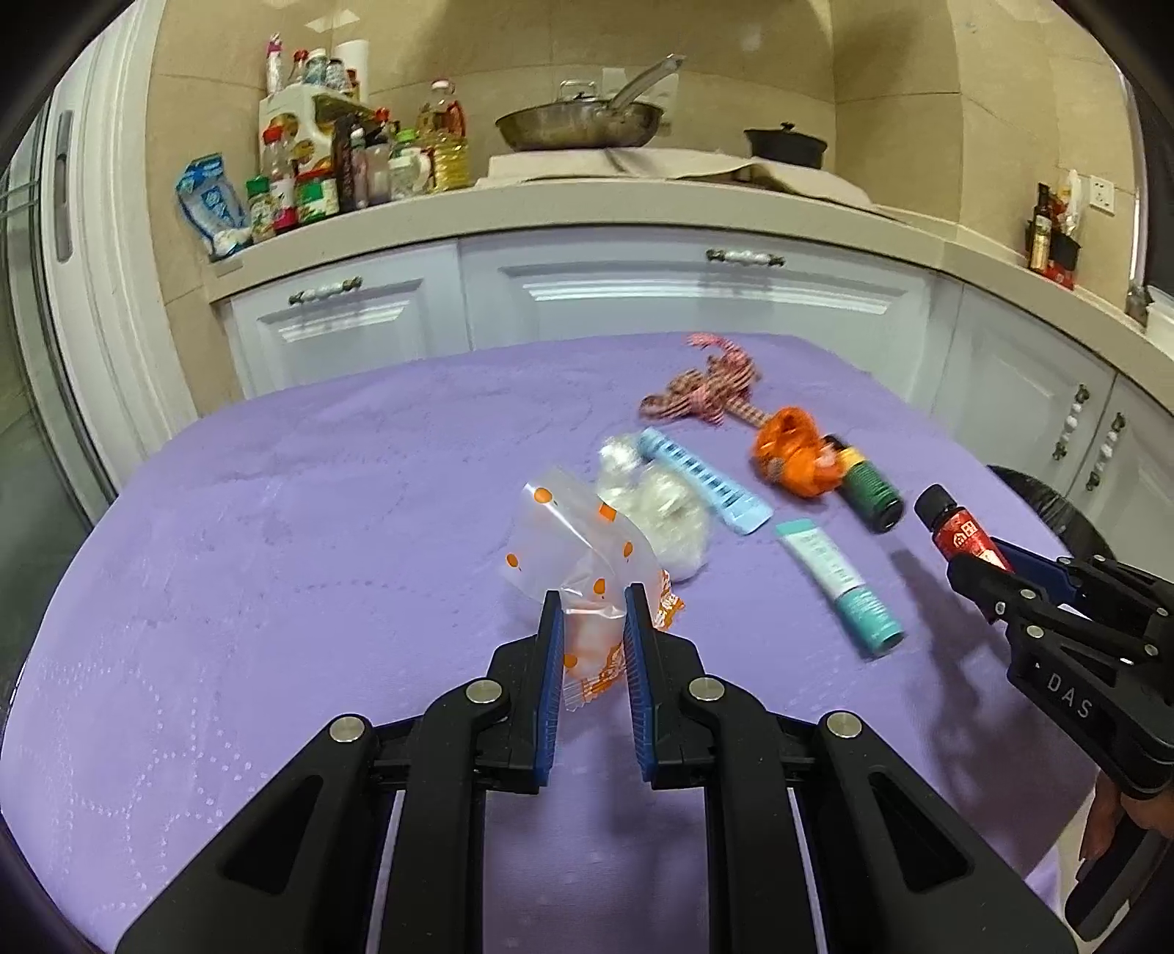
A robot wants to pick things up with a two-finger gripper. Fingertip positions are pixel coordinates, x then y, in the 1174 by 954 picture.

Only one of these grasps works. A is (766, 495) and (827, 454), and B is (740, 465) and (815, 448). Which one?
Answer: B

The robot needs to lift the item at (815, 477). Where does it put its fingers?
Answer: [[751, 437], [830, 510]]

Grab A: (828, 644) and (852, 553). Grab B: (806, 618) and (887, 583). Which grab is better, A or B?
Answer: B

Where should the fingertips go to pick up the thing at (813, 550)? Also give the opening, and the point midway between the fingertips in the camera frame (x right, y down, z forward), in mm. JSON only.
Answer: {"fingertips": [[814, 610], [878, 586]], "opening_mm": 40, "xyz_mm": [114, 47, 176]}

